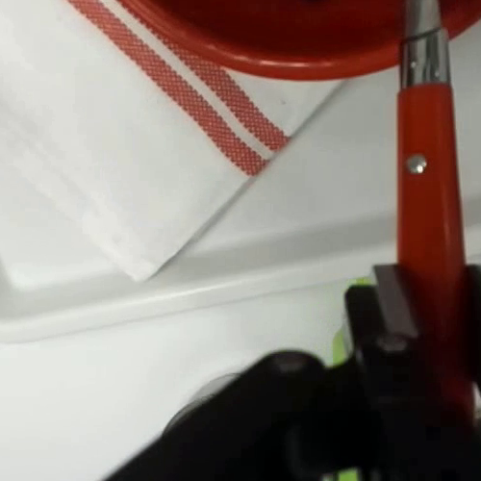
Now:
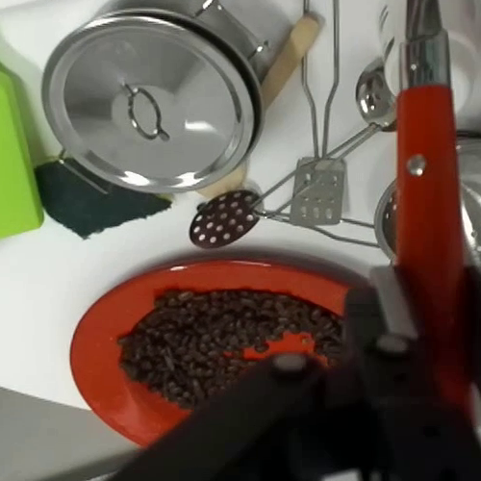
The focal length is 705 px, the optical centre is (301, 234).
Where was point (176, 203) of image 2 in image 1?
out of view
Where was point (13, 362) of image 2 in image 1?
out of view
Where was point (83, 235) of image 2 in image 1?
out of view
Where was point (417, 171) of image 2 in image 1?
moved
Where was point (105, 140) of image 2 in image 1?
out of view
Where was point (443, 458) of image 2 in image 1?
on the gripper
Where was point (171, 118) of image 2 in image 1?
out of view
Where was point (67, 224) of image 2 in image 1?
out of view
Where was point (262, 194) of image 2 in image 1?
out of view
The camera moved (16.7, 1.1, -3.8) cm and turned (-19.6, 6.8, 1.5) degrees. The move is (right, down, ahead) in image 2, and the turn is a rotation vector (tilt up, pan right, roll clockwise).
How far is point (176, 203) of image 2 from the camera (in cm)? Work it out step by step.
Same point in image 1: out of view, so can't triangulate
Estimated depth ≈ 43.0 cm
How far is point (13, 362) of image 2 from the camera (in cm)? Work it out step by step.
Same point in image 1: out of view, so can't triangulate
Estimated depth ≈ 55.6 cm
